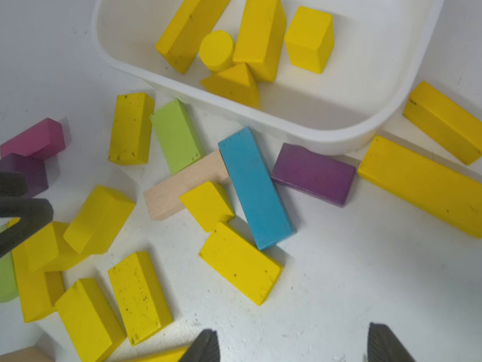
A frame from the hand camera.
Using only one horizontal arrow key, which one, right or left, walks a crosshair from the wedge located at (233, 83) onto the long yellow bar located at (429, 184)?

right

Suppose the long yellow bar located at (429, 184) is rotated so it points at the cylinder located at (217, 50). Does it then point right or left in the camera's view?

left

